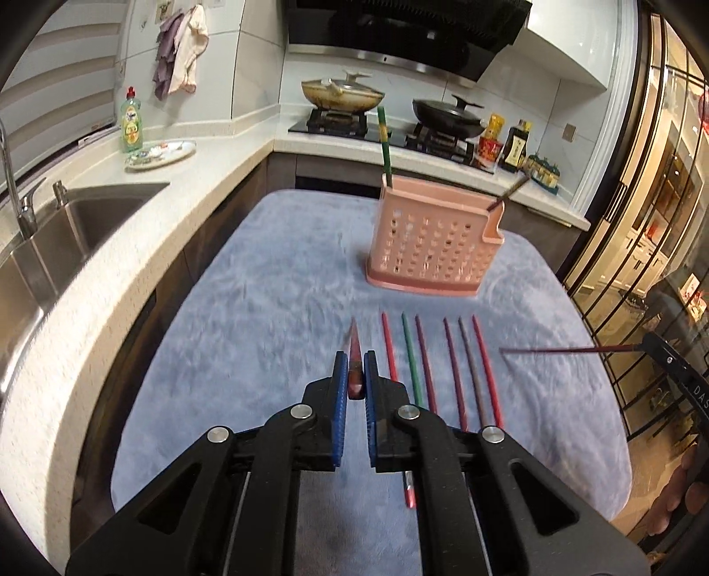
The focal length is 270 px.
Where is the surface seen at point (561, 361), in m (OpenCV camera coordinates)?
(0.328, 0.118, 0.331)

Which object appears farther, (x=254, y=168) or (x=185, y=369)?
(x=254, y=168)

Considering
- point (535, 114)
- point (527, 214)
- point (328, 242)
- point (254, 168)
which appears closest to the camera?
point (328, 242)

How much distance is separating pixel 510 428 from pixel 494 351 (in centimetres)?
11.5

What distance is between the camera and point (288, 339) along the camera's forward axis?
30.6 centimetres

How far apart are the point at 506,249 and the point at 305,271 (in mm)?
453

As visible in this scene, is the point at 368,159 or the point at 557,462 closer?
the point at 557,462

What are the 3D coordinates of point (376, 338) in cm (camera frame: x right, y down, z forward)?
(2.6, 6.2, 32.7)

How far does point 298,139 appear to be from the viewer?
73.3cm

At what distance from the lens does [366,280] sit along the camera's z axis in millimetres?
401

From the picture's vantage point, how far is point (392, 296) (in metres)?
0.385

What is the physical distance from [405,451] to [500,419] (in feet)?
0.876

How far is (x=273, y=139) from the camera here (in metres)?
0.701

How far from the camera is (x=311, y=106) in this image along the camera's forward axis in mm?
1115

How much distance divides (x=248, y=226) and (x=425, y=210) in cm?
31.9

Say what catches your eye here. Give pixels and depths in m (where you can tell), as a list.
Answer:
- red chopstick [354,354]
- pink basket [432,247]: 0.349 m

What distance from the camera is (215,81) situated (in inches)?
22.14

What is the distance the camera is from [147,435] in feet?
0.598
